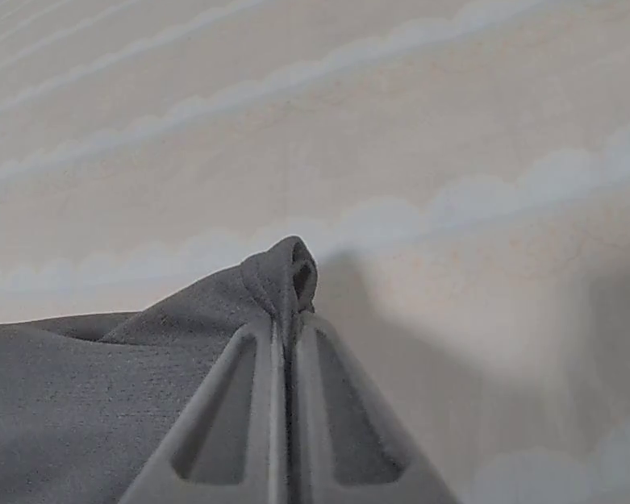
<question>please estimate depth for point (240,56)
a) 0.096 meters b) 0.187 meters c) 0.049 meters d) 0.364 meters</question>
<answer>b</answer>
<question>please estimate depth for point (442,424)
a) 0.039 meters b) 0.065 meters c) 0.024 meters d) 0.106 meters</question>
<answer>d</answer>
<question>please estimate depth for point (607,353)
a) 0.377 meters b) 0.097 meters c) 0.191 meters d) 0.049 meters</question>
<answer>b</answer>
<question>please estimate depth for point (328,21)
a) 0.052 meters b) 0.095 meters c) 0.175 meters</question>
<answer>c</answer>
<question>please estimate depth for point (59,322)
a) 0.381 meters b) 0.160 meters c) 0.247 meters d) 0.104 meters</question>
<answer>b</answer>
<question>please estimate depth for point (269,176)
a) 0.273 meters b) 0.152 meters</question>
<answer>b</answer>
